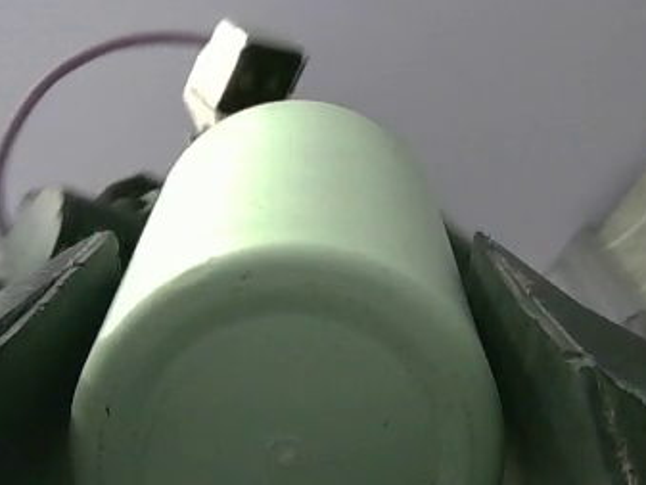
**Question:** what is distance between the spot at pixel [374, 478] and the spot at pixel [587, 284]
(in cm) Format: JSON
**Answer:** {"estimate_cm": 78.3}

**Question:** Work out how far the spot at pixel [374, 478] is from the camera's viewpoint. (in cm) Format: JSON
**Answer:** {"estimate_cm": 10.6}

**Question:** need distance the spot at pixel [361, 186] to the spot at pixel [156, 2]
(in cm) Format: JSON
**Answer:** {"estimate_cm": 65.3}

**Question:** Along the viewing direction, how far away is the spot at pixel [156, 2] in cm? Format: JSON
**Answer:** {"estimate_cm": 71.6}

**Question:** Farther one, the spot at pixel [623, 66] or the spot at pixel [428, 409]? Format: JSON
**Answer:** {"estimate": "spot at pixel [623, 66]"}

